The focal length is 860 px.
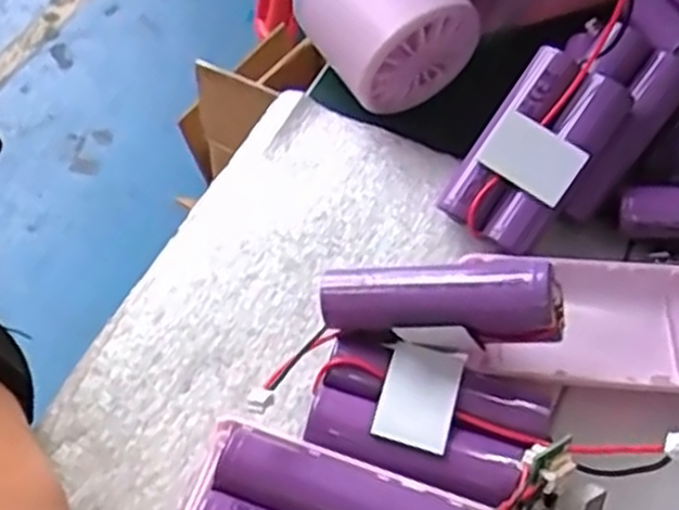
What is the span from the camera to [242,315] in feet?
0.91

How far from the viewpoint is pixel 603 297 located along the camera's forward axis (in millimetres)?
283

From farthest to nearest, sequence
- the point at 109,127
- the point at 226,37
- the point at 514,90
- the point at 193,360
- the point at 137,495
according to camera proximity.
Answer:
the point at 226,37, the point at 109,127, the point at 514,90, the point at 193,360, the point at 137,495

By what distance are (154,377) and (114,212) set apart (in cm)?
93.9

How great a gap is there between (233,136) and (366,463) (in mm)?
665

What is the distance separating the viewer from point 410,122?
33.3 centimetres

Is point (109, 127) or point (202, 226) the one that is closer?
point (202, 226)

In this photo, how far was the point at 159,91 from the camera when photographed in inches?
48.65

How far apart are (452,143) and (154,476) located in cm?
16.3

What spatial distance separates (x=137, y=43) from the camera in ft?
4.29

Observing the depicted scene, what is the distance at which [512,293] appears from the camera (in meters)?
0.23

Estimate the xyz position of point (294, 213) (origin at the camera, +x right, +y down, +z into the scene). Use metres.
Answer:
(-0.016, -0.015, 0.304)

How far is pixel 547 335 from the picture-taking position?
0.828ft

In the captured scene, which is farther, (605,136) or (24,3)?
(24,3)

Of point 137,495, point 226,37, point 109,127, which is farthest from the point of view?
point 226,37

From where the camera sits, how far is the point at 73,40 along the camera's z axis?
4.291 ft

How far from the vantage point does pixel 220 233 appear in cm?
29.3

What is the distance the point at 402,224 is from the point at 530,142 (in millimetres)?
52

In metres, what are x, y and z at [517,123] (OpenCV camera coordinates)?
(0.059, -0.044, 0.286)

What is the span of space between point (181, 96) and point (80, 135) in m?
0.16

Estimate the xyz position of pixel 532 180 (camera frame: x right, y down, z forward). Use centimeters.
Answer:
(6.2, -2.4, 27.7)
